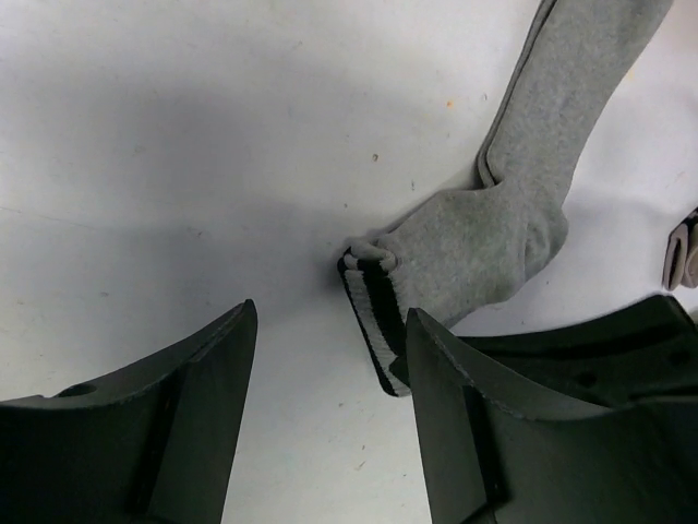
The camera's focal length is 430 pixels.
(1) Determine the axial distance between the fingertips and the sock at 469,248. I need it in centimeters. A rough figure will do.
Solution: About 7 cm, forward only.
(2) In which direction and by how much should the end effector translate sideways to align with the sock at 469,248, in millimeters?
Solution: Best guess: 68 mm right.
